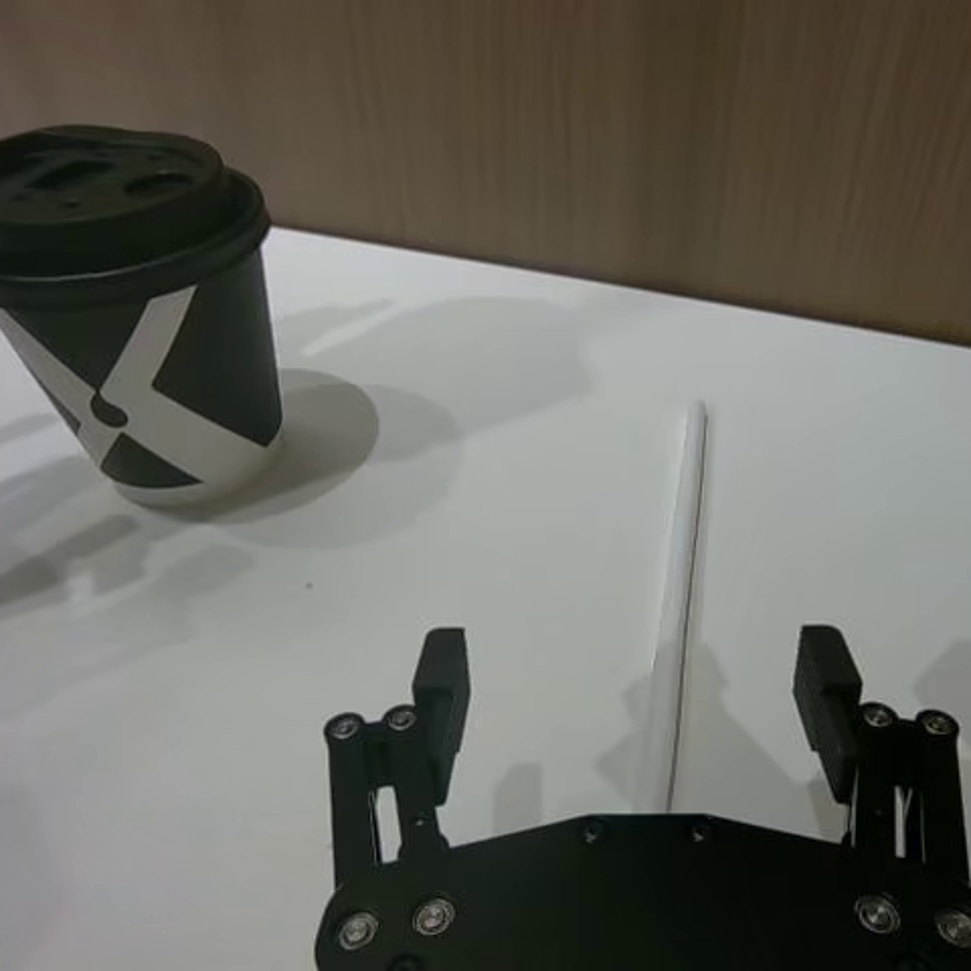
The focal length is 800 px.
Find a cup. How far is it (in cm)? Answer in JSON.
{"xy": [130, 324], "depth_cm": 22.3}
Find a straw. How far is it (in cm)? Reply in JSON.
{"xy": [684, 549], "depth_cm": 27.5}
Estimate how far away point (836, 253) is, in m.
0.358
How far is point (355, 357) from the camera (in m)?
0.355
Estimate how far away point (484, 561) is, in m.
0.268
